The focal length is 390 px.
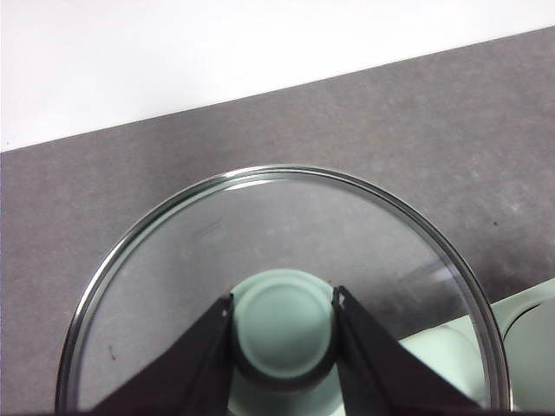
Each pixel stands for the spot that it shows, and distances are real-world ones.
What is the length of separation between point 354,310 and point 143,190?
0.42 m

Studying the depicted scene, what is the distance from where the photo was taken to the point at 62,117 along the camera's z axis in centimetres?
47.4

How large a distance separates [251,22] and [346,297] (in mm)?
420

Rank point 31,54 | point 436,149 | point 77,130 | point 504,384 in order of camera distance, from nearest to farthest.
point 504,384 < point 31,54 < point 77,130 < point 436,149

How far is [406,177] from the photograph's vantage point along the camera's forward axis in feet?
1.67

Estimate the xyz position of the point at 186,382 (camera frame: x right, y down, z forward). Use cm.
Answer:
(-1.8, 3.3, 7.4)

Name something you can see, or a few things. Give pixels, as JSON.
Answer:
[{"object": "lid", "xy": [286, 251]}]

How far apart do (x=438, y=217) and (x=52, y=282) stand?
1.447ft

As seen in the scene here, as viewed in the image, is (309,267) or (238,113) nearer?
(309,267)

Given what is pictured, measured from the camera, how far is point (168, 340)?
37.4 centimetres

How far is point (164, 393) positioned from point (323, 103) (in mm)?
535

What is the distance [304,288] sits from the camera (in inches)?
4.24

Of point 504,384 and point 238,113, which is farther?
point 238,113

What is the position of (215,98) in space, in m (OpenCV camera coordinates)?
(-0.094, -0.151, 0.540)

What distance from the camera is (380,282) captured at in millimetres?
417

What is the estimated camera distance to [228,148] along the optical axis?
1.690 feet

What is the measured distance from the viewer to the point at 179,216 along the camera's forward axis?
0.17 metres

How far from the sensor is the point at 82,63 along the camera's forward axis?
42.0 cm
